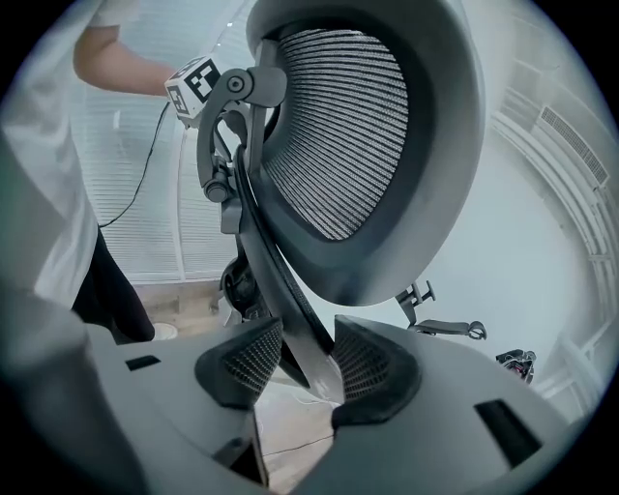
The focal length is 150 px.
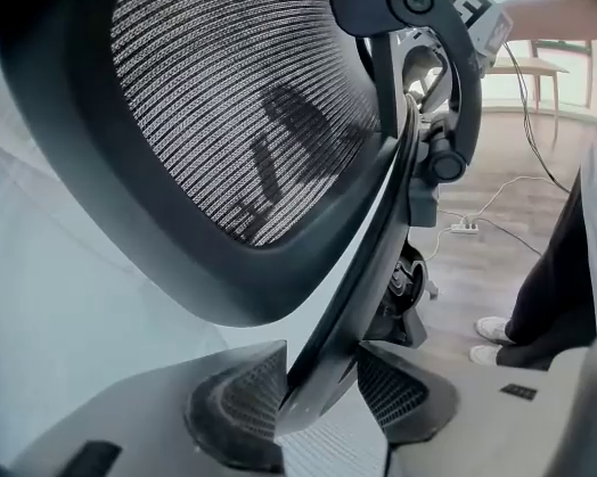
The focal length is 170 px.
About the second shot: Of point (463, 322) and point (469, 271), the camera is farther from point (469, 271).
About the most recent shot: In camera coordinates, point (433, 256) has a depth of 92 centimetres.
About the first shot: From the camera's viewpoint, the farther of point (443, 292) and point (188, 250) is point (443, 292).
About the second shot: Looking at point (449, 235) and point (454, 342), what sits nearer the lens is point (454, 342).
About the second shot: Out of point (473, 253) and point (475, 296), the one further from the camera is point (473, 253).
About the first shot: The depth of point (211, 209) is 59 centimetres.
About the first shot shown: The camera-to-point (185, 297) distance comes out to 78 centimetres.
